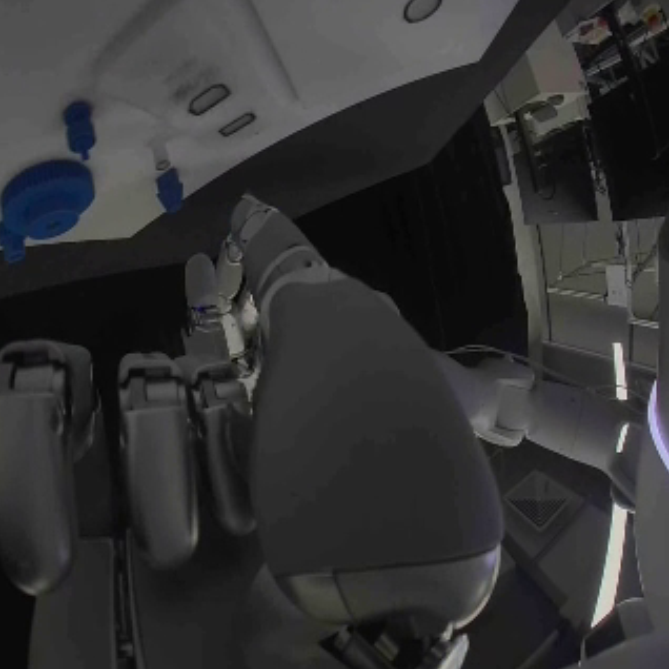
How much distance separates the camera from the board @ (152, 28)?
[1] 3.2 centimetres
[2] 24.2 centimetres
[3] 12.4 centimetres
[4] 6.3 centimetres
[4]

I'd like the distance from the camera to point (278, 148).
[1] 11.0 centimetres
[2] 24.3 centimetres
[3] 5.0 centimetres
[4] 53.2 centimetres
[2]

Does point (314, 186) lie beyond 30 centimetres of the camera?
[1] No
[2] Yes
[2]

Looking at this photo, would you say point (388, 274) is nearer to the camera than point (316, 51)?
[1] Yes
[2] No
[2]

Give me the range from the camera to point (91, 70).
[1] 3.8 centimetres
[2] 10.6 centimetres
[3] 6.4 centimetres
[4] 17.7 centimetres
[3]

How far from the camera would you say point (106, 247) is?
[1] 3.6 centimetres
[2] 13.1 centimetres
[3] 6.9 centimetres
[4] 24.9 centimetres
[4]

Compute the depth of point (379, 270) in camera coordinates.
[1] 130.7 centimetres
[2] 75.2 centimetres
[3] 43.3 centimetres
[1]

